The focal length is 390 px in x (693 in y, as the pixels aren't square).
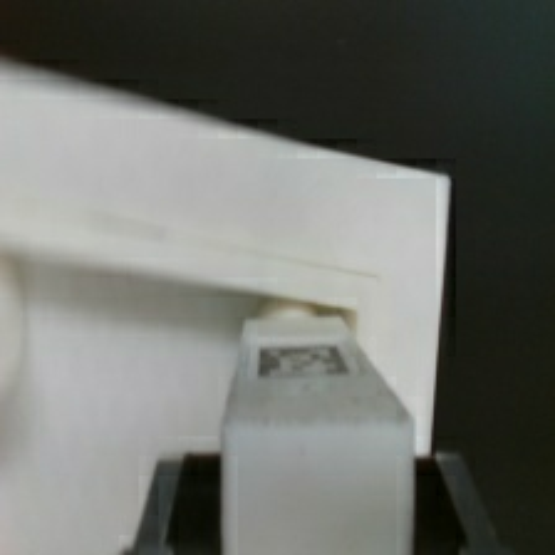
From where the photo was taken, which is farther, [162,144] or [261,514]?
[162,144]

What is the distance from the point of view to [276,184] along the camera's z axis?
4.76 inches

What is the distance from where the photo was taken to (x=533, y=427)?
0.161 meters

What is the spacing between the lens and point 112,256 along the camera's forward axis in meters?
0.119

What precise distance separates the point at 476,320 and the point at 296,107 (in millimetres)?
87

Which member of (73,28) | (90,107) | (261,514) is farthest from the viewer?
(73,28)

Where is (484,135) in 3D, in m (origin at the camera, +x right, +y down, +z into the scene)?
(0.079, -0.030, 0.153)

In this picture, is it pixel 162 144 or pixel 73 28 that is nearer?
pixel 162 144

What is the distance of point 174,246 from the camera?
0.120 metres

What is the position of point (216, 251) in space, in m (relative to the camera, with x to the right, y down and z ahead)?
(-0.020, -0.004, 0.121)

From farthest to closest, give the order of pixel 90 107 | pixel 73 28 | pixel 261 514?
pixel 73 28, pixel 90 107, pixel 261 514

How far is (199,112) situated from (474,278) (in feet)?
0.372

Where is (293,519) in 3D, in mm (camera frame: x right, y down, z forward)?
(2, 22, 63)

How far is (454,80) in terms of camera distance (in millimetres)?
152

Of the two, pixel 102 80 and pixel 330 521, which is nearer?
pixel 330 521

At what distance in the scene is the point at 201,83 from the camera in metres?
0.146

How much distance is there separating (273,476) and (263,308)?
0.079 meters

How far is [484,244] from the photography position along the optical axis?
0.156 metres

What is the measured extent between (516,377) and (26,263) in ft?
0.621

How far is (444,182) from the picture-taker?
0.125 m

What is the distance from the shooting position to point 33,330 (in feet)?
0.468

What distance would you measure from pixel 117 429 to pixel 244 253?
67 mm
